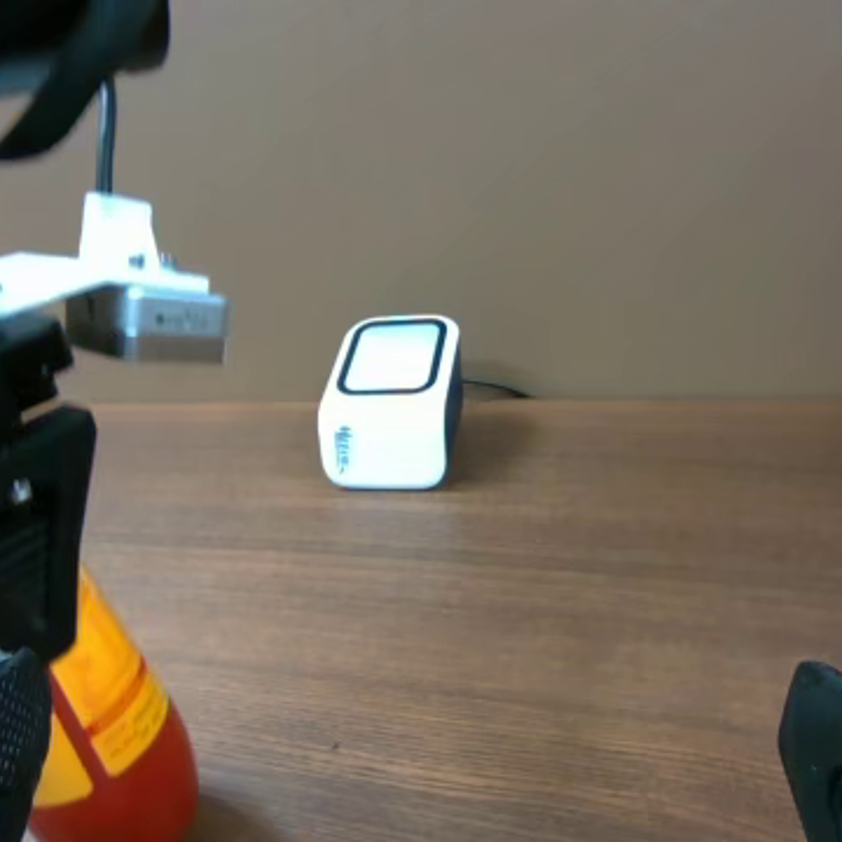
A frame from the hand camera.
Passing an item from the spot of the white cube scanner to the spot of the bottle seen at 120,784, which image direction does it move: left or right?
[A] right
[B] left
[B] left
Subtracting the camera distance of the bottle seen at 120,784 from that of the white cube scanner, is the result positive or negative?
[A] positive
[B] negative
[A] positive
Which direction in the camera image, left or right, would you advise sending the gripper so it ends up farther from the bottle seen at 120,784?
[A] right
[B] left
[A] right
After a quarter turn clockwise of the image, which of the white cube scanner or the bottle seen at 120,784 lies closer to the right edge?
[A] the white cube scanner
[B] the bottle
[A] the white cube scanner
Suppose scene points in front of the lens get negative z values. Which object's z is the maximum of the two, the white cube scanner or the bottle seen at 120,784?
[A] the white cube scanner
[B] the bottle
[B] the bottle
